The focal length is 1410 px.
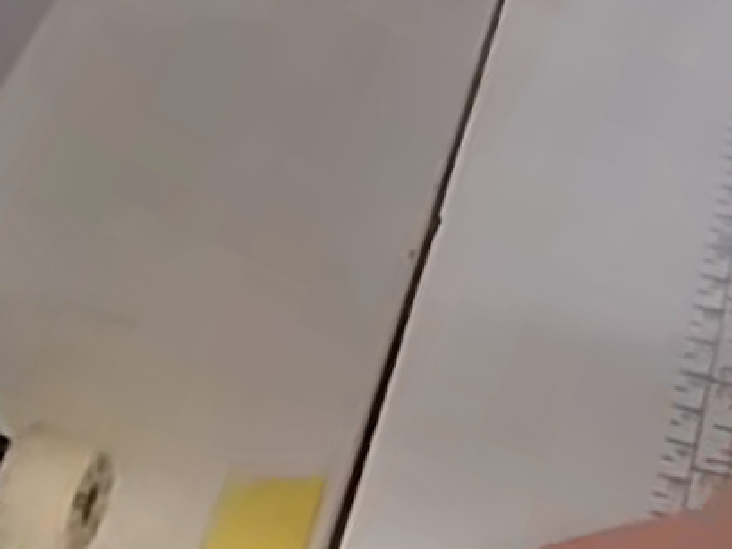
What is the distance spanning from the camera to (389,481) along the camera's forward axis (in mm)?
347

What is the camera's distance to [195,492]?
34.6 centimetres

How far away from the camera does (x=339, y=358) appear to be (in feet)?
1.184

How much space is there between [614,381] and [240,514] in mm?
100

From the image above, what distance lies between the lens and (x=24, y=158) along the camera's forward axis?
39.5 cm

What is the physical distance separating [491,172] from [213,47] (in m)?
0.089

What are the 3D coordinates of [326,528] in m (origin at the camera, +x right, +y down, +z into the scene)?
(-0.009, 0.061, 0.340)

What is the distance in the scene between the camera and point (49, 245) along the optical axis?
0.379 m

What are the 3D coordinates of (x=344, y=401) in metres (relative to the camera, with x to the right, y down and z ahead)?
(-0.005, 0.032, 0.356)

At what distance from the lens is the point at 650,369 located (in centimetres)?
35.9

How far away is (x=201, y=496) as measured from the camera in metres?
0.346

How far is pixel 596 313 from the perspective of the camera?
0.369m

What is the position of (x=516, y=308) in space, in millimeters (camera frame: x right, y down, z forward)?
(40, 9, 369)

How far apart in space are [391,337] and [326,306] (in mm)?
19

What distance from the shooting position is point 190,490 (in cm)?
34.6

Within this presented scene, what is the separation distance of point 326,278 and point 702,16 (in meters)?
0.142

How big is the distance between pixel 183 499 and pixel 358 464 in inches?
1.70
